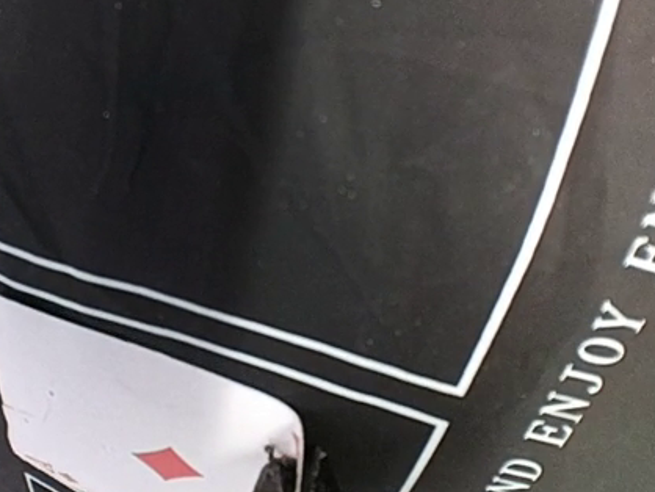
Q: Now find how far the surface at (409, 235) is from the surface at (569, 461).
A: 5.0cm
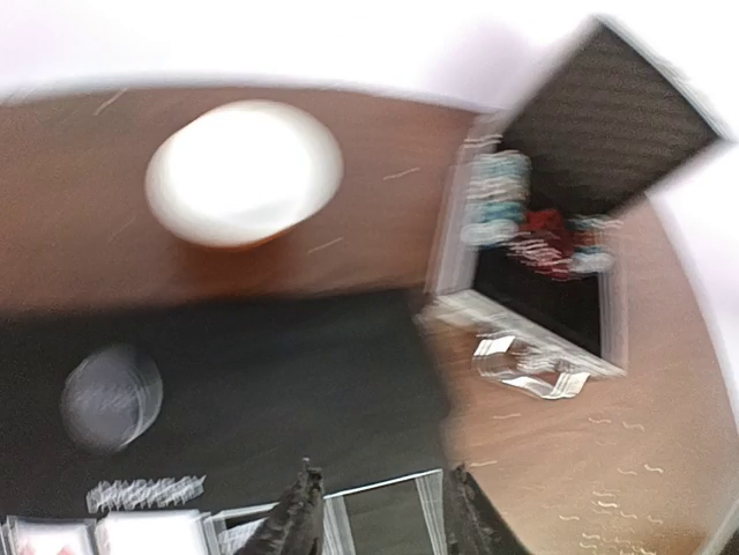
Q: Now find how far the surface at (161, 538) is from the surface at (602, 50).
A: 50.1cm
